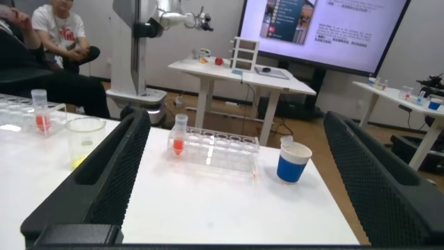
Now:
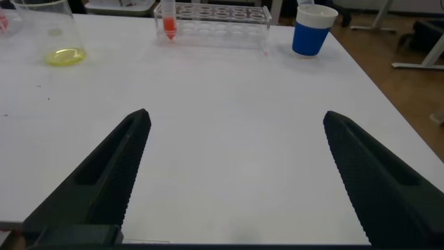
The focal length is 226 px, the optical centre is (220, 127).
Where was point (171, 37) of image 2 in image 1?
[177, 154]
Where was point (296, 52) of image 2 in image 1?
[280, 177]
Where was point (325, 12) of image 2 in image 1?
[302, 152]
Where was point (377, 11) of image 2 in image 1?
[358, 120]
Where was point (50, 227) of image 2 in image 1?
on the gripper
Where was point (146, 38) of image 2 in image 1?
[157, 150]
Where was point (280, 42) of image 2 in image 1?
[267, 164]
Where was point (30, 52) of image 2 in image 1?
[60, 154]
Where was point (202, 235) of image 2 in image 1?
out of view
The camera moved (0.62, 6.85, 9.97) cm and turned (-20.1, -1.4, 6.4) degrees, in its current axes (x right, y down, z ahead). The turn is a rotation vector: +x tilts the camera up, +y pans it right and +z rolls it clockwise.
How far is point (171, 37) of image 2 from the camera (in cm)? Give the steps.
In image 1: (177, 154)
Lens distortion: small
Without the rotation = (177, 154) rotated by (20.1, 1.4, -6.4) degrees = (181, 78)
Shift in y = 78 - 37 = 41 px
Pixels from centre = 78 - 127 = -49 px
Depth = (focal length · move down - pixels from centre · move ahead) / shift = (226 · 6.85 - (-49) · 9.97) / 41 = (1548.1 - (-488.53)) / 41 = 2036.63 / 41 = 49.7 cm
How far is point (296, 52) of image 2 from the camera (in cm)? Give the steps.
In image 1: (280, 177)
Lens distortion: small
Without the rotation = (280, 177) rotated by (20.1, 1.4, -6.4) degrees = (286, 90)
Shift in y = 90 - 52 = 38 px
Pixels from centre = 90 - 127 = -37 px
Depth = (focal length · move down - pixels from centre · move ahead) / shift = (226 · 6.85 - (-37) · 9.97) / 38 = (1548.1 - (-368.89)) / 38 = 1916.99 / 38 = 50.4 cm
